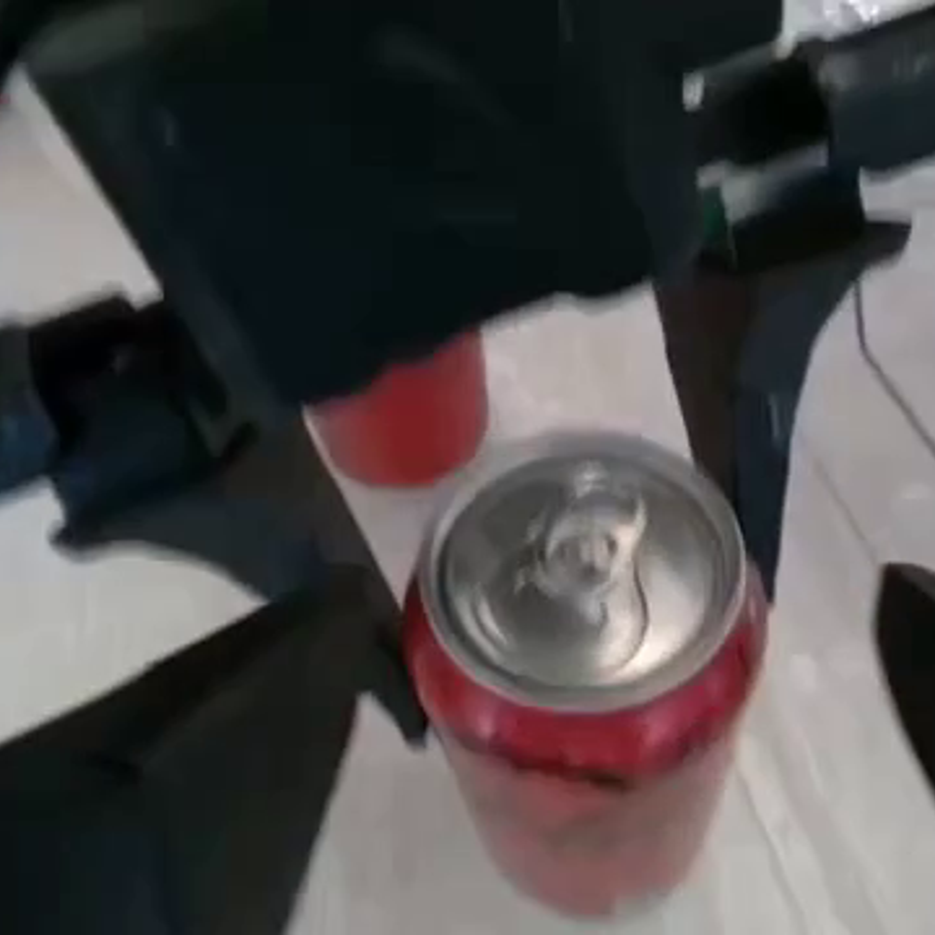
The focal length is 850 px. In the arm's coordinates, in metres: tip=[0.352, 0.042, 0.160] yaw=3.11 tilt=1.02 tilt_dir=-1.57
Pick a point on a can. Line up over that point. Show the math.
Can: pixel (585, 611)
Where the gripper would land: (635, 691)
Gap right in the picture ≈ -0.007 m
Gap up in the picture ≈ 0.014 m
Picture right, in the arm's axes = (cos(yaw), sin(yaw)) = (cos(3.11), sin(3.11)) = (-1.000, 0.032)
Picture up, in the arm's axes = (-sin(yaw), cos(yaw)) = (-0.032, -1.000)
Move = gap right × picture right + gap up × picture up = -0.007 × (-1.000, 0.032) + 0.014 × (-0.032, -1.000) = (0.007, -0.014) m
Goal = tip + move = (0.352, 0.042) + (0.007, -0.014) = (0.359, 0.028) m
Length of the move = √(0.007² + (-0.014)²) = 0.016 m
Lined up before the move (within 0.02 m)? 0.016 < 0.02, so yes
